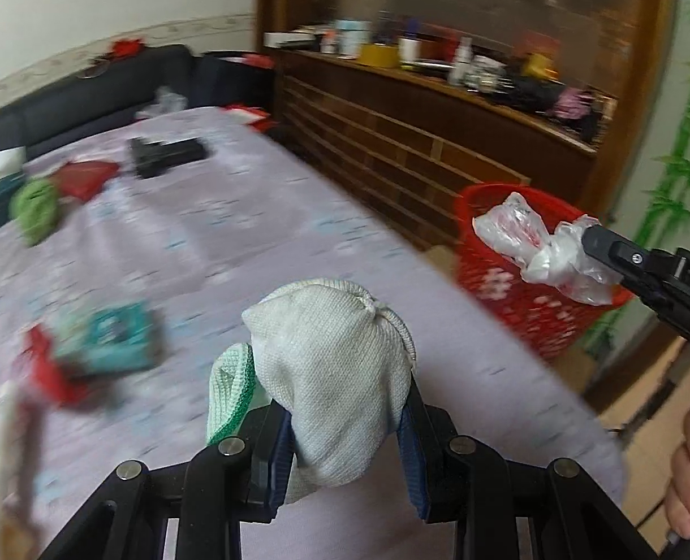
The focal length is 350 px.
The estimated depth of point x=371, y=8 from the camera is 36.1 in.
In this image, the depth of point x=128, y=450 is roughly 6.4 in.
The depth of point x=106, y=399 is 7.2 in.
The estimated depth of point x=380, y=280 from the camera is 11.2 in.
